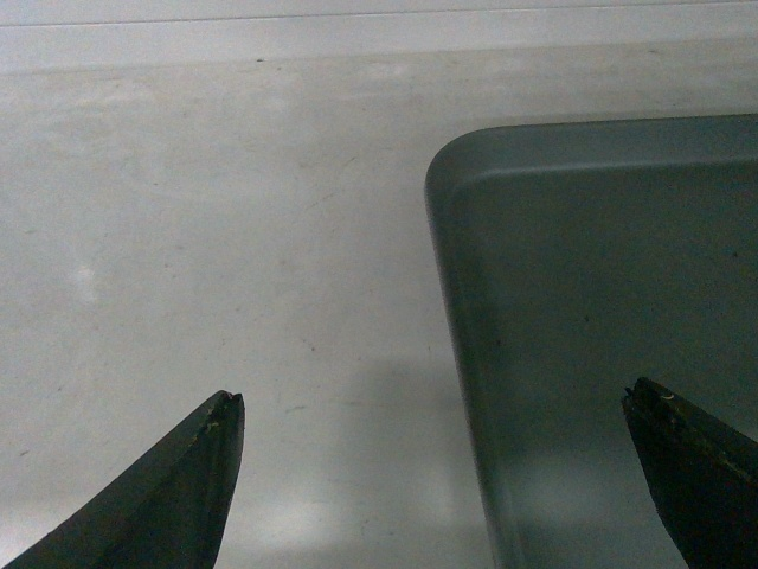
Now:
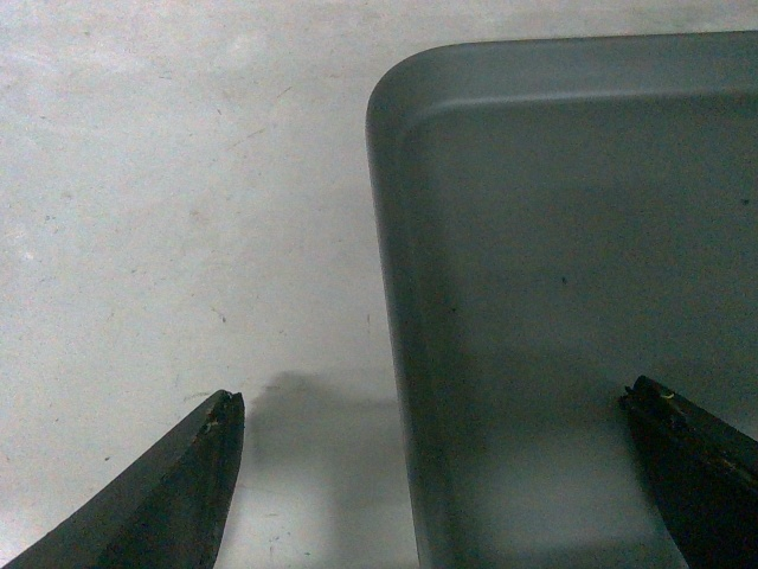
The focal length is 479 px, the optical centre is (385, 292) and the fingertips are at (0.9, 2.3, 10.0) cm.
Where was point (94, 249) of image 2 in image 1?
[205, 291]
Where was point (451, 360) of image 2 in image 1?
[497, 383]
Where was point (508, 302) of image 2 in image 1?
[542, 336]
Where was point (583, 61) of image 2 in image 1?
[596, 139]
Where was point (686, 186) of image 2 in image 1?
[682, 241]
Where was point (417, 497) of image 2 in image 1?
[480, 487]
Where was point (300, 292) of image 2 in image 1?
[373, 327]
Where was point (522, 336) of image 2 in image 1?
[555, 365]
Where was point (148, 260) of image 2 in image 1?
[249, 300]
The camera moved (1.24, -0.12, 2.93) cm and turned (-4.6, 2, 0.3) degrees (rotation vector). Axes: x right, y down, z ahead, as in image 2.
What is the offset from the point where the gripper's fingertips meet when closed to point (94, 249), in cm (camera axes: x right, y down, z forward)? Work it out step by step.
In image 1: (205, 291)
Lens distortion: small
Corrected for the turn = (205, 291) rotated by (4.6, -2, -0.3) degrees = (185, 253)
Disparity in x = 185 - 94 = 91 px
Pixels from centre = 185 - 385 = -200 px
Depth = (focal length · move right - pixels from centre · move ahead) / disparity = (479 · 1.24 - (-200) · 2.93) / 91 = (593.96 - (-586)) / 91 = 1179.96 / 91 = 13.0 cm
Right of the camera = (x - centre x) · depth / focal length = (94 - 385) · 13.0 / 479 = -7.9 cm
Down from the camera = (y - centre y) · depth / focal length = (249 - 292) · 13.0 / 479 = -1.2 cm
Offset = (right, down, depth) - fingertips = (-7.9, -1.2, 13.0) - (0.9, 2.3, 10.0) = (-8.8, -3.5, 3.0) cm
Between the fingers? no
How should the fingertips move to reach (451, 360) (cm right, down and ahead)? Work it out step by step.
In image 1: (497, 383)
Lens distortion: small
Corrected for the turn = (497, 383) rotated by (4.6, -2, -0.3) degrees = (479, 343)
Disparity in x = 479 - 451 = 28 px
Pixels from centre = 479 - 385 = 94 px
Depth = (focal length · move right - pixels from centre · move ahead) / disparity = (479 · 1.24 - 94 · 2.93) / 28 = (593.96 - 275.42) / 28 = 318.54 / 28 = 11.4 cm
Right of the camera = (x - centre x) · depth / focal length = (451 - 385) · 11.4 / 479 = 1.6 cm
Down from the camera = (y - centre y) · depth / focal length = (360 - 292) · 11.4 / 479 = 1.6 cm
Offset = (right, down, depth) - fingertips = (1.6, 1.6, 11.4) - (0.9, 2.3, 10.0) = (0.7, -0.7, 1.4) cm
Between the fingers? maybe
